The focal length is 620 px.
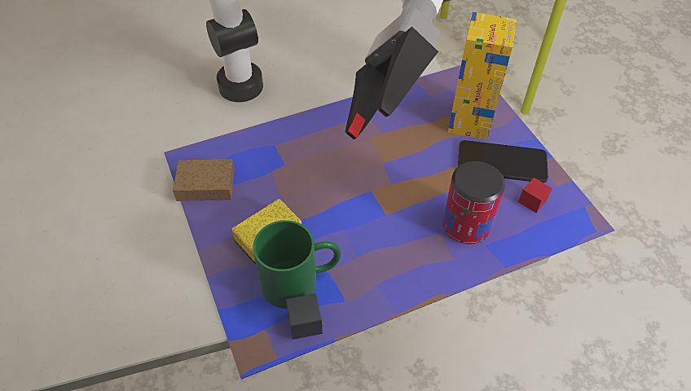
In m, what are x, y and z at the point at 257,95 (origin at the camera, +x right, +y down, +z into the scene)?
(-0.158, -0.180, 1.125)

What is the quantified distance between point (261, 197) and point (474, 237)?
1.098 ft

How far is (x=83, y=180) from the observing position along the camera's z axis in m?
1.01

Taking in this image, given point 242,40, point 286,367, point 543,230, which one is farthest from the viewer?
point 286,367

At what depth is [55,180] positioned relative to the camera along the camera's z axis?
3.300 ft

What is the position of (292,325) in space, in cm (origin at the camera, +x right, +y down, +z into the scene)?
(-6.9, 16.8, 80.6)

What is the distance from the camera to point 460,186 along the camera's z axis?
86.0 cm

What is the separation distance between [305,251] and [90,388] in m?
0.85

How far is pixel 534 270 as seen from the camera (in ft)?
5.38

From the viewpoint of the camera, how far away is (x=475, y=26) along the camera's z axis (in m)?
0.94

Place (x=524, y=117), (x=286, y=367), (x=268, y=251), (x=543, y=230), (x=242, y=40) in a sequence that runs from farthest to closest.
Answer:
(x=524, y=117), (x=286, y=367), (x=242, y=40), (x=543, y=230), (x=268, y=251)

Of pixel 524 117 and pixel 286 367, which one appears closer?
pixel 286 367

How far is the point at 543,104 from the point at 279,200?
1345 millimetres

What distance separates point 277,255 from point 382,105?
0.32 metres

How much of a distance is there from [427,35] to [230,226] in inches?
16.34

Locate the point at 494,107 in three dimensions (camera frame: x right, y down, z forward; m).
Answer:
(0.239, -0.142, 1.004)

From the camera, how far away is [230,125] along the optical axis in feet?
3.56

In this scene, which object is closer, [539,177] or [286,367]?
[539,177]

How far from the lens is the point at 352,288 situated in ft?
2.91

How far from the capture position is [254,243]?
0.81 metres

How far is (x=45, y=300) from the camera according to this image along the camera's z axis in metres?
0.87

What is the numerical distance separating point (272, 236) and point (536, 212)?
413 mm

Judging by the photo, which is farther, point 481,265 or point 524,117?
point 524,117
